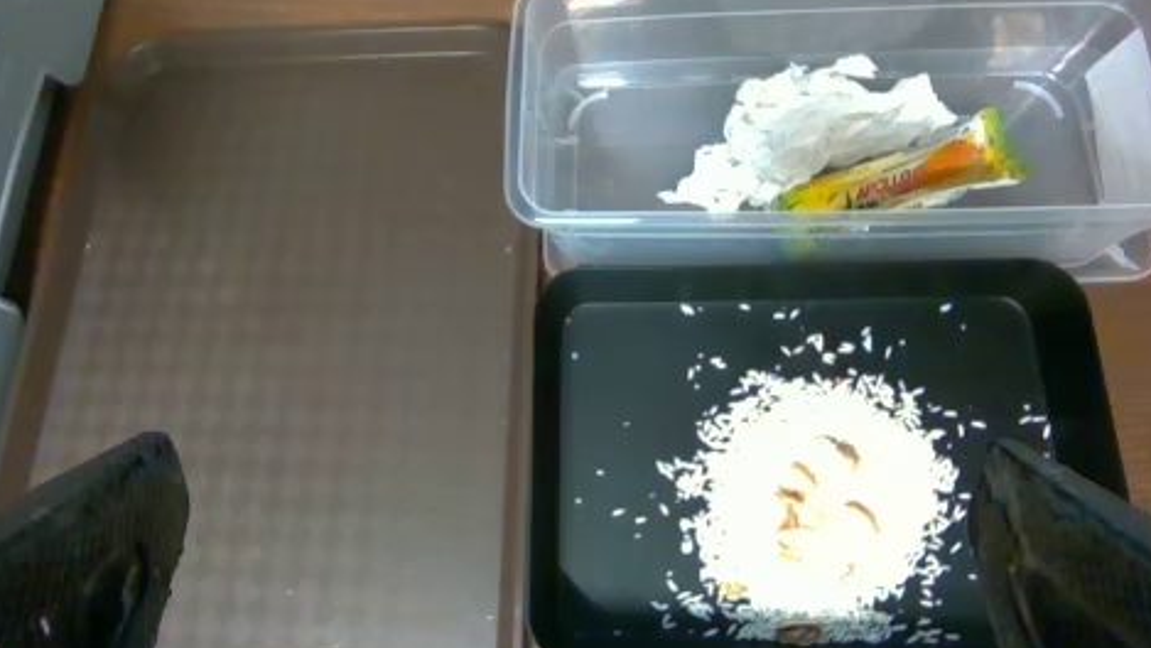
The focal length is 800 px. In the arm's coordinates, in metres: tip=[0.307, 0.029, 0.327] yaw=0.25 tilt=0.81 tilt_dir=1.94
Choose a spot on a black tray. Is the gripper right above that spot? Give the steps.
Black tray: at (600, 465)
Spot straight below the gripper: (649, 522)
Gap right in the picture ≈ -0.025 m
Gap up in the picture ≈ 0.028 m
Picture right, in the arm's axes = (cos(yaw), sin(yaw)) = (cos(0.25), sin(0.25)) = (0.969, 0.247)
Picture up, in the arm's axes = (-sin(yaw), cos(yaw)) = (-0.247, 0.969)
Move = gap right · picture right + gap up · picture up = -0.025 · (0.969, 0.247) + 0.028 · (-0.247, 0.969) = (-0.031, 0.021) m
Target = tip + move = (0.307, 0.029) + (-0.031, 0.021) = (0.276, 0.050) m
Distance to move = √((-0.031)² + 0.021²) = 0.037 m
Lined up (within 0.02 m)? 0.037 ≥ 0.02, so no
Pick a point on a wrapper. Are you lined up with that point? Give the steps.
Wrapper: at (906, 173)
Spot straight below the gripper: (649, 522)
Gap right in the picture ≈ 0.143 m
Gap up in the picture ≈ 0.176 m
Picture right, in the arm's axes = (cos(yaw), sin(yaw)) = (cos(0.25), sin(0.25)) = (0.969, 0.247)
Picture up, in the arm's axes = (-sin(yaw), cos(yaw)) = (-0.247, 0.969)
Move = gap right · picture right + gap up · picture up = 0.143 · (0.969, 0.247) + 0.176 · (-0.247, 0.969) = (0.095, 0.206) m
Target = tip + move = (0.307, 0.029) + (0.095, 0.206) = (0.402, 0.235) m
Distance to move = √(0.095² + 0.206²) = 0.227 m
Lined up (within 0.02 m)? 0.227 ≥ 0.02, so no
